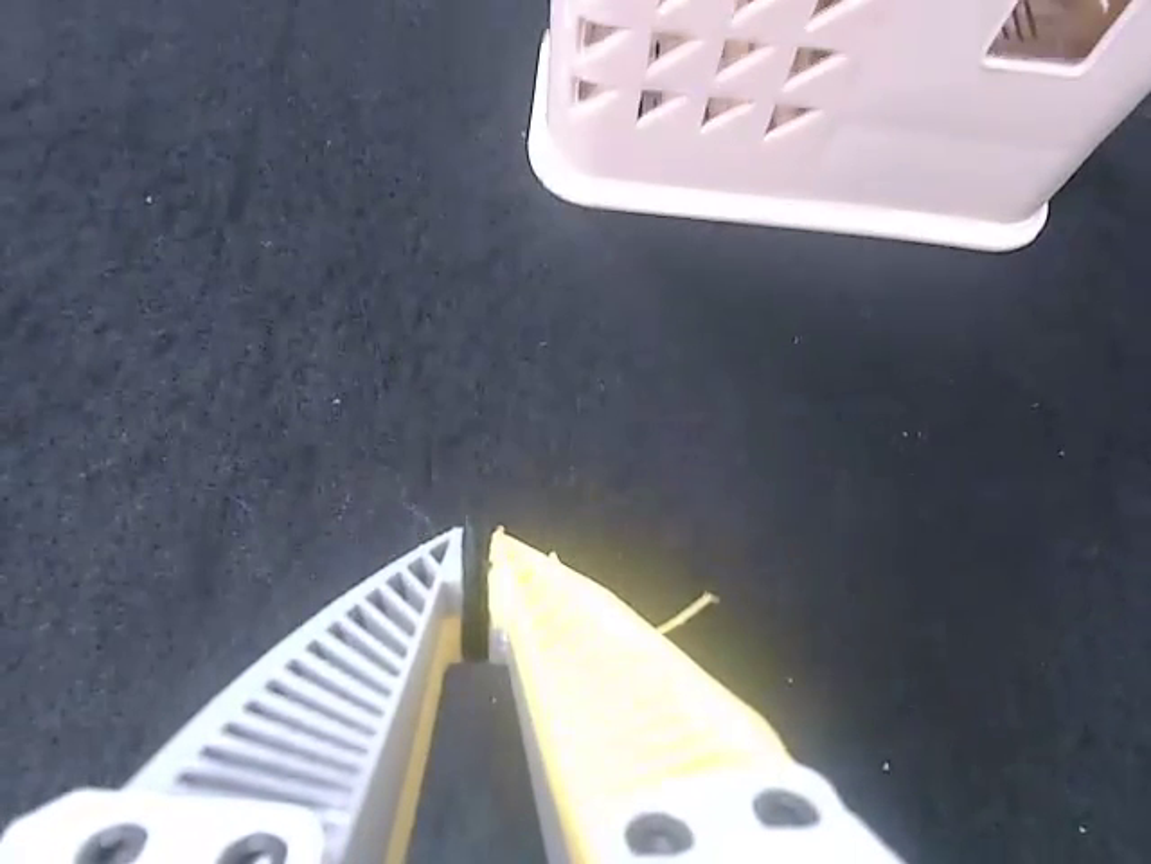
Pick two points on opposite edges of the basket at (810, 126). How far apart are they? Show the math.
True size ≈ 14.7 cm
Edges: (529, 126), (1115, 126)
Size in the image = 1115 - 529 = 586 px
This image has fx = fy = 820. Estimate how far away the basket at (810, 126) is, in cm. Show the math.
Distance from the camera = focal length × true size / size in the image = 820 × 14.7 / 586 = 20.6 cm
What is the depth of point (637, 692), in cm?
9.1
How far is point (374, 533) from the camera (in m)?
0.181
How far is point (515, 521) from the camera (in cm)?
18.4
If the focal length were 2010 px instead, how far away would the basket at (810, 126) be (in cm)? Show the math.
Distance from the camera = focal length × true size / size in the image = 2010 × 14.7 / 586 = 50.4 cm
